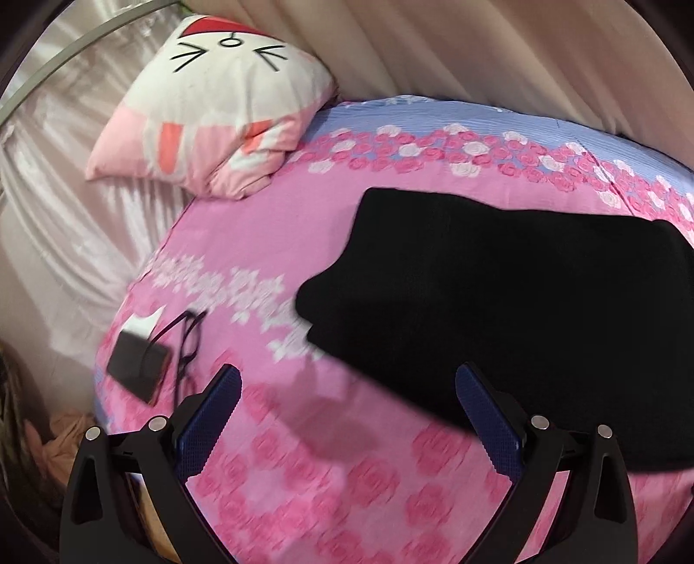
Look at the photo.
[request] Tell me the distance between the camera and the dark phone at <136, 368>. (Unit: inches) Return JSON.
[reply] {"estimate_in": 10.1}
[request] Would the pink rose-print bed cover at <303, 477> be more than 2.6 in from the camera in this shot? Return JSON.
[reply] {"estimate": true}
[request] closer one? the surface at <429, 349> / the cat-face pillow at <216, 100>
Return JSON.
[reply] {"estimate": "surface at <429, 349>"}
